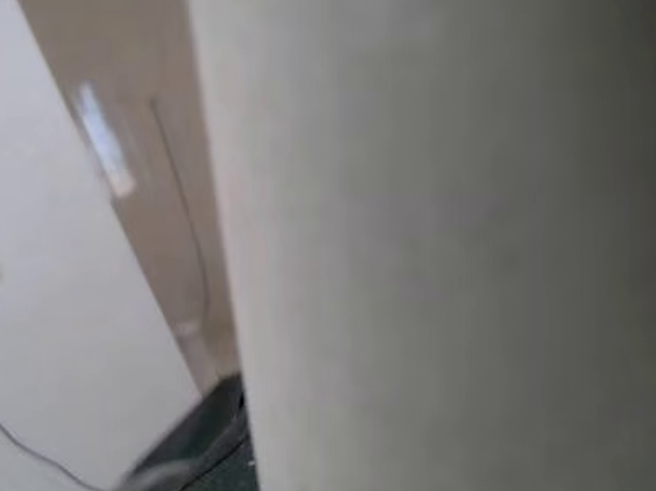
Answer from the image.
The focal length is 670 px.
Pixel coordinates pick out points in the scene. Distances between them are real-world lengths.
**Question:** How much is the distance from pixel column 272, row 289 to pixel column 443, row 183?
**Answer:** 0.7 in.

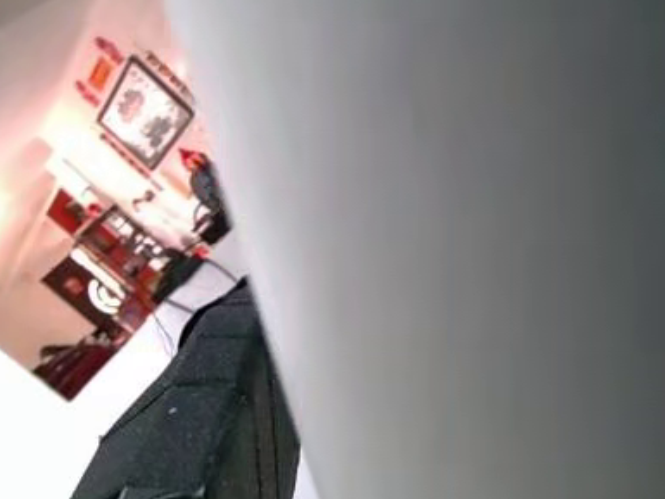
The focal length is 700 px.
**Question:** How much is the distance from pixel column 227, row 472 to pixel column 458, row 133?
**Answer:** 1.6 in.

